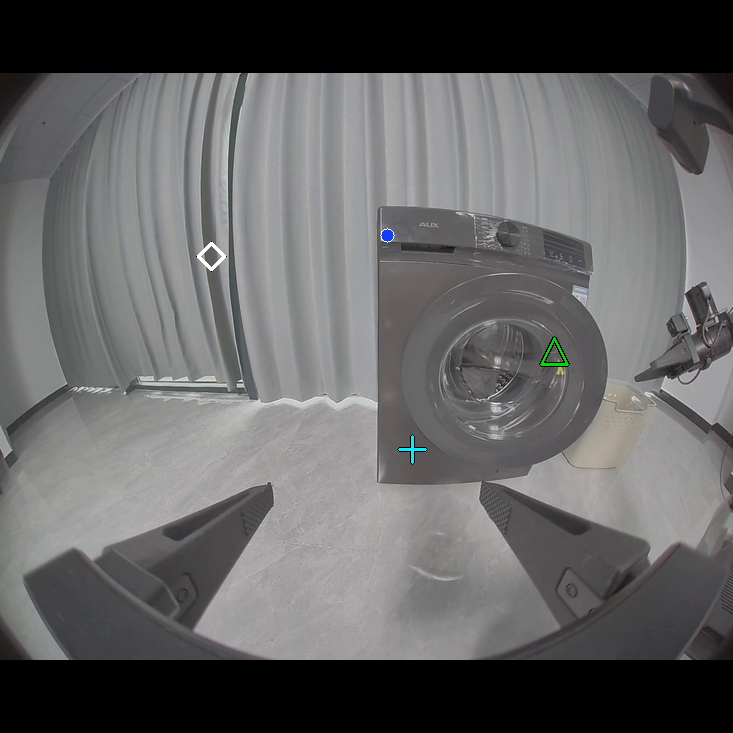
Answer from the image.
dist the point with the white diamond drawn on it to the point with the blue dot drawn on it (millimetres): 1077
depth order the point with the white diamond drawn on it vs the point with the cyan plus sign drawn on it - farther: point with the white diamond drawn on it
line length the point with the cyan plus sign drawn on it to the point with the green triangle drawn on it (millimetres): 512
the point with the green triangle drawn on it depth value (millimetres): 501
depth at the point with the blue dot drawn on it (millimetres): 431
